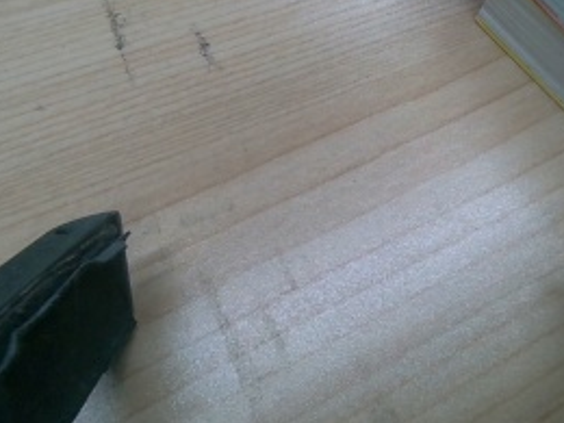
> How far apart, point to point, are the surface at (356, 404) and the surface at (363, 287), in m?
0.023 m
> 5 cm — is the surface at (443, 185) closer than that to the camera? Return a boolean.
False
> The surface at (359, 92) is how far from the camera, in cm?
11.9 cm
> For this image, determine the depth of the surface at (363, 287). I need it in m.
0.098 m
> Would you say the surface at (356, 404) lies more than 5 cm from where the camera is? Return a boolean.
True
